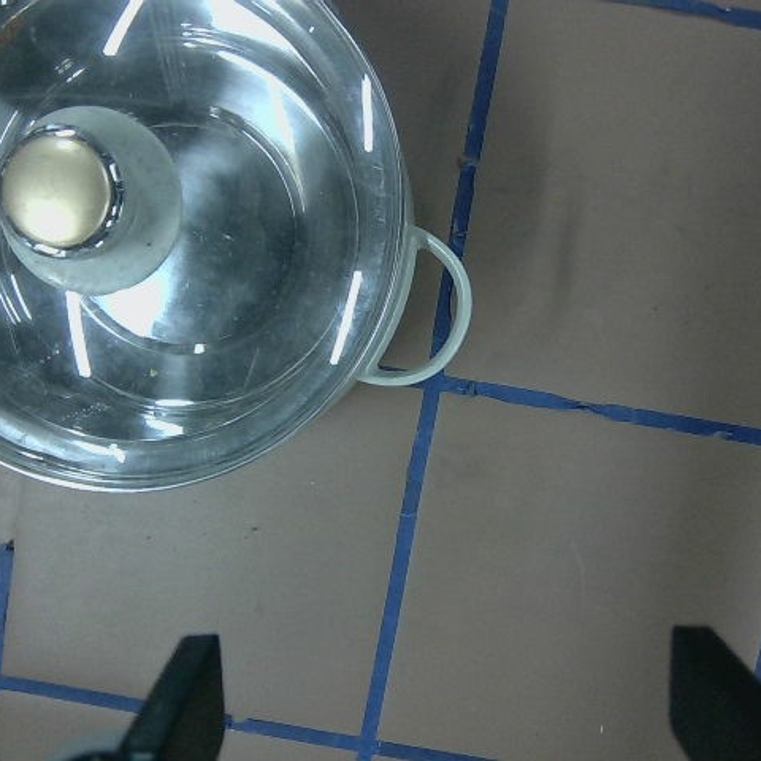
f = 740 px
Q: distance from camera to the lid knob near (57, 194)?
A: Approx. 0.245 m
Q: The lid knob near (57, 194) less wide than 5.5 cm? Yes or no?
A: Yes
